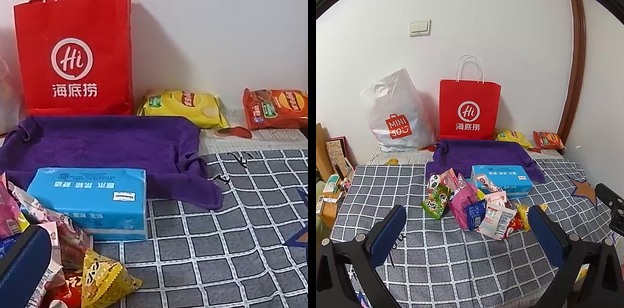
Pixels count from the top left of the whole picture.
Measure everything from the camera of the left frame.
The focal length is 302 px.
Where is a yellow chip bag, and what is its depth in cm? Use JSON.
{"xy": [180, 105], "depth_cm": 63.1}
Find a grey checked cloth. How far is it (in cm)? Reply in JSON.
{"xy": [222, 288], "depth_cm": 29.9}
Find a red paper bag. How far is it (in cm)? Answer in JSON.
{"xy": [76, 54], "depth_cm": 52.9}
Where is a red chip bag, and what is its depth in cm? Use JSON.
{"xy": [281, 108], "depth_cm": 65.8}
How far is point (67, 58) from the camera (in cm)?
53.1
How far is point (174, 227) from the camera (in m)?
0.387
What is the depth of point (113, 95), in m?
0.575
